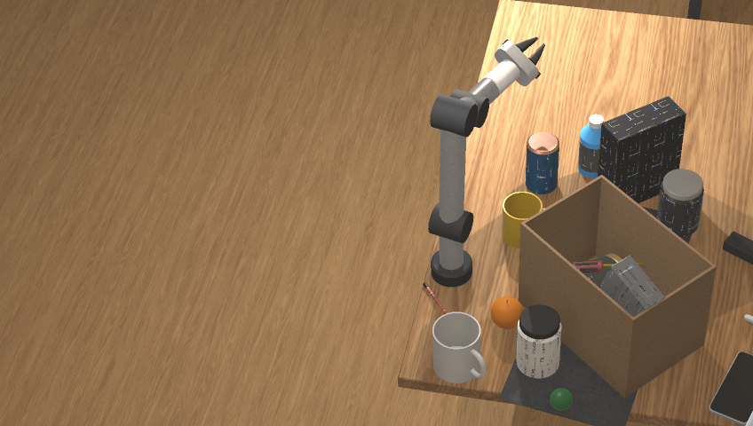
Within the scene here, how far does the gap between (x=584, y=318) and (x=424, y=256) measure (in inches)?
57.63

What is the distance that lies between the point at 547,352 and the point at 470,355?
14.0 centimetres

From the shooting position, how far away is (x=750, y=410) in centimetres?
291.3

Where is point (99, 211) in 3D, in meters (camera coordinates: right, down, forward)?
(-0.777, -0.004, 4.549)

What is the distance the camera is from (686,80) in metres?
3.551

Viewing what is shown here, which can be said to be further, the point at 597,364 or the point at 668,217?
the point at 668,217

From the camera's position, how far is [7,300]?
14.210ft

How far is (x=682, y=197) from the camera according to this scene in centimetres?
314.4

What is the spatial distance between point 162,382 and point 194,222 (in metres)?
0.562

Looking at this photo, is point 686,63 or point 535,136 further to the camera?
point 686,63

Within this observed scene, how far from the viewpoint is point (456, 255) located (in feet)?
10.227

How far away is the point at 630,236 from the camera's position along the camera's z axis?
305.4cm

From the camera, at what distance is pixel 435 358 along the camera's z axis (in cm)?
298.2

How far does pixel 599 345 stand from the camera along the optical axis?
9.639ft

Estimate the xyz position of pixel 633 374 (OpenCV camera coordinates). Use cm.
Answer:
(46.3, 29.1, 291.8)

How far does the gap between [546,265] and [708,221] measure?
46.6 cm

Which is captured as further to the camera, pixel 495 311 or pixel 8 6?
pixel 8 6

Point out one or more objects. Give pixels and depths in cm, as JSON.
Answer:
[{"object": "jar", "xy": [538, 341], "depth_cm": 291.4}, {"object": "box", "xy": [630, 287], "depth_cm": 282.8}]
